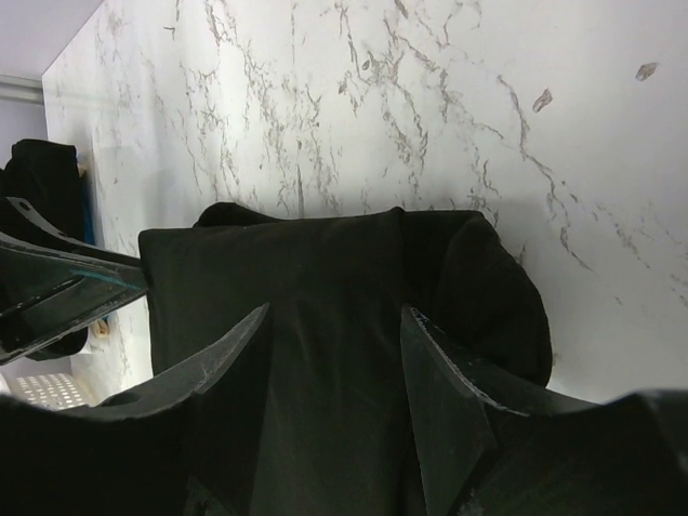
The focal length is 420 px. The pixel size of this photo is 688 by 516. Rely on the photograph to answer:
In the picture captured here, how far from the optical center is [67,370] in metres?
0.64

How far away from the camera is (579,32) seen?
125mm

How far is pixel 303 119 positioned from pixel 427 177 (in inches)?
3.24

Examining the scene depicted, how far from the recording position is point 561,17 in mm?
128

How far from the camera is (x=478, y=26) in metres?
0.15

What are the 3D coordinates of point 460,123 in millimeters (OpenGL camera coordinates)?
(43, 49, -155)

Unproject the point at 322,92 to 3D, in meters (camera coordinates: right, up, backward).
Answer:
(-0.010, 0.080, -0.204)

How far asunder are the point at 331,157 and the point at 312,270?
2.36 inches

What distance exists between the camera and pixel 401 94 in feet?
0.56

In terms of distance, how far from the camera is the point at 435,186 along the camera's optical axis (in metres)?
0.17

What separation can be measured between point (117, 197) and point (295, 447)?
0.35 meters

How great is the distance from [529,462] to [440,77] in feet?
0.47

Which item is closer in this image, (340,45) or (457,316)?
(457,316)

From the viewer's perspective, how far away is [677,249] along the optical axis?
0.11 m

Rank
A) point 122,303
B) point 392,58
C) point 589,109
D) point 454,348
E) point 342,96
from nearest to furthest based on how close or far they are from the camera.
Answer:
point 454,348 < point 589,109 < point 392,58 < point 342,96 < point 122,303

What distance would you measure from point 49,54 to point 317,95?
0.52 m

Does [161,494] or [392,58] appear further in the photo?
[392,58]

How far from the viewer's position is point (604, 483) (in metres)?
0.04

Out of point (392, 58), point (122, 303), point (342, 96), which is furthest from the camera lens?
point (122, 303)

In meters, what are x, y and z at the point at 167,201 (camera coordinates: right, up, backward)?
(-0.143, 0.046, -0.341)

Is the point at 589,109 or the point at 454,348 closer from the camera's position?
the point at 454,348

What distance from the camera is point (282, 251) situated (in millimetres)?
192

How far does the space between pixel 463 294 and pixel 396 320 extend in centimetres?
3.0
